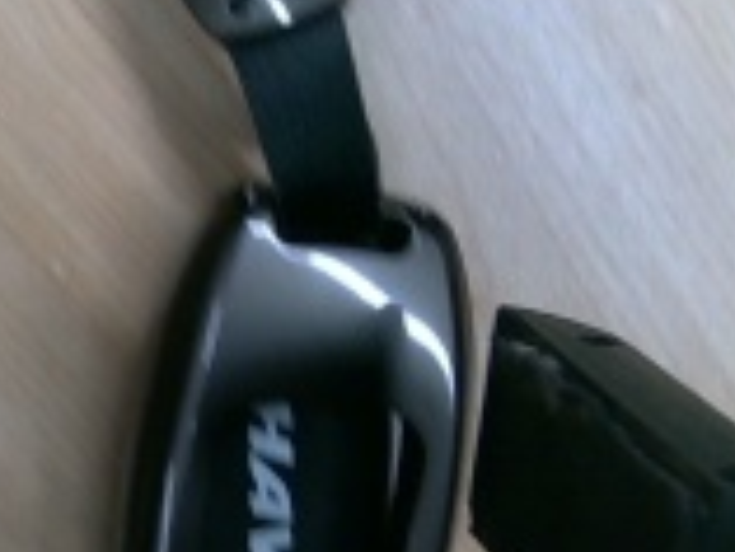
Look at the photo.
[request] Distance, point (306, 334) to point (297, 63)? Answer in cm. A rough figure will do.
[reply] 3
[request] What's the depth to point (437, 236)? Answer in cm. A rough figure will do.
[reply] 12
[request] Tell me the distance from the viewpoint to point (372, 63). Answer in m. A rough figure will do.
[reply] 0.13
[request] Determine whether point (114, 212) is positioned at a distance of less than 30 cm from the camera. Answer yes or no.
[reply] Yes.
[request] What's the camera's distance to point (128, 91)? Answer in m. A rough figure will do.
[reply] 0.12
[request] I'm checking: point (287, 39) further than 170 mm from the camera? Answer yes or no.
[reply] No.
